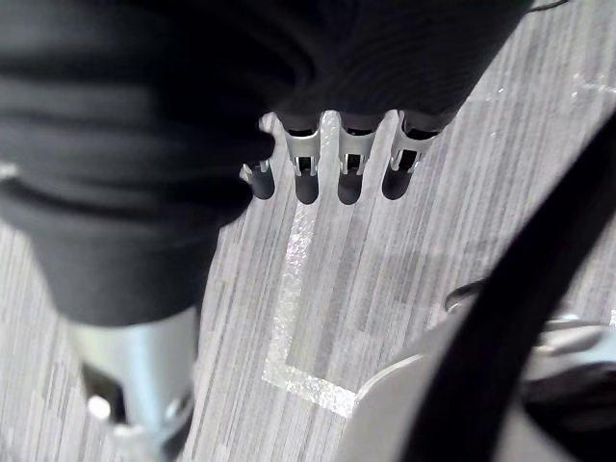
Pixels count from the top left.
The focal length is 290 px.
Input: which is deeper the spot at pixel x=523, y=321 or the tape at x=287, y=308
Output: tape at x=287, y=308
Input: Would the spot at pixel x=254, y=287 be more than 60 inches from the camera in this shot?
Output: nope
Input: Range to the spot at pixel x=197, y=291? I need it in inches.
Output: 2.5
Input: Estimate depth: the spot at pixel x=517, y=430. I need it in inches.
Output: 3.4
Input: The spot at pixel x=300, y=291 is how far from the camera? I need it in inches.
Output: 23.7
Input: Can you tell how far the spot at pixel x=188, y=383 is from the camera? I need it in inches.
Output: 2.7
